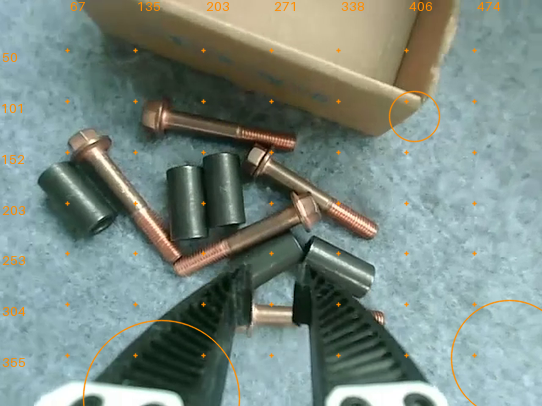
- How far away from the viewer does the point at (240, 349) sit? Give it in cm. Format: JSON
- {"result_cm": 18.8}
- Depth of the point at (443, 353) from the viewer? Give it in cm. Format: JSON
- {"result_cm": 19.3}
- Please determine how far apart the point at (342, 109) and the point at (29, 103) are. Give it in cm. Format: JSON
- {"result_cm": 15.5}
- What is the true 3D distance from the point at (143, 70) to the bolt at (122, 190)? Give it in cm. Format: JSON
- {"result_cm": 6.4}
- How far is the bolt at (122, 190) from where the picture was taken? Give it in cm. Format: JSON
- {"result_cm": 18.3}
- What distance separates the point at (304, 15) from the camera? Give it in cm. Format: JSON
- {"result_cm": 20.3}
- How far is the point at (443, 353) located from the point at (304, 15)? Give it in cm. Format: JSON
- {"result_cm": 18.9}
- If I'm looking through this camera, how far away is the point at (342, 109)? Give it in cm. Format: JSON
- {"result_cm": 17.7}
